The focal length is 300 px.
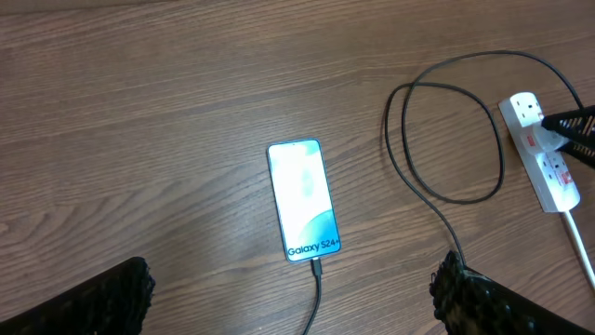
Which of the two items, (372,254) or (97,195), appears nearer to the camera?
(97,195)

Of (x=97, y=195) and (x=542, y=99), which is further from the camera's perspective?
(x=542, y=99)

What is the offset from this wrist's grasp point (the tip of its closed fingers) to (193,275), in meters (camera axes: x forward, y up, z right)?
(0.269, -0.097, -0.126)

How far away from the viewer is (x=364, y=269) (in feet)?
1.362

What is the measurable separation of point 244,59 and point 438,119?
1.058ft

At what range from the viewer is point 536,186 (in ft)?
1.659

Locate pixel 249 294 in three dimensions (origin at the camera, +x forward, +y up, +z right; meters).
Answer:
(0.375, -0.157, -0.061)

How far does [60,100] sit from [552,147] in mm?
698

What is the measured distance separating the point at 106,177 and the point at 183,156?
9.2cm

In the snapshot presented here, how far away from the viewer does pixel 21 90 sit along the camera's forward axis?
360 mm

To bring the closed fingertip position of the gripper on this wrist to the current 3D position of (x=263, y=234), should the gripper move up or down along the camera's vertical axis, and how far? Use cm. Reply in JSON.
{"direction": "down", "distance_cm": 5.2}

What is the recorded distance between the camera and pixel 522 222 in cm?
49.2

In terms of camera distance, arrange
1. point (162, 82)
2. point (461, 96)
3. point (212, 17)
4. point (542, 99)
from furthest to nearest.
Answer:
1. point (542, 99)
2. point (461, 96)
3. point (212, 17)
4. point (162, 82)

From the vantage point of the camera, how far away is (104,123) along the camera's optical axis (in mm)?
374

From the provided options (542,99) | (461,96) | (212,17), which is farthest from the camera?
(542,99)

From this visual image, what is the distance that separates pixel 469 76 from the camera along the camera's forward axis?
1.729ft

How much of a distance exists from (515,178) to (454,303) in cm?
52.6

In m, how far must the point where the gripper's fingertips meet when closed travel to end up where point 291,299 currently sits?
0.320

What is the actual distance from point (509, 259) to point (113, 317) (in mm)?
560

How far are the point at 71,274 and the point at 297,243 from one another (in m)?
0.261

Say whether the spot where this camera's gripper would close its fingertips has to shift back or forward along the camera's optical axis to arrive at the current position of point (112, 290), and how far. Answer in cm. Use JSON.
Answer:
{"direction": "back", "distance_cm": 1.9}

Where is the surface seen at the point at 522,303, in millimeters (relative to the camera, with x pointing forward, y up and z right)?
(67, -30, 50)

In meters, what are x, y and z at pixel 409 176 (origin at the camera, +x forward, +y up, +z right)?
(0.461, -0.013, 0.169)

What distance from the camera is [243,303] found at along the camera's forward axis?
0.371 m

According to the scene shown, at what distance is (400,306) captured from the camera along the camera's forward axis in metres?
0.416

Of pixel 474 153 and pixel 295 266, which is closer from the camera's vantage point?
pixel 295 266

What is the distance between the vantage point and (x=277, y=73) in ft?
1.451
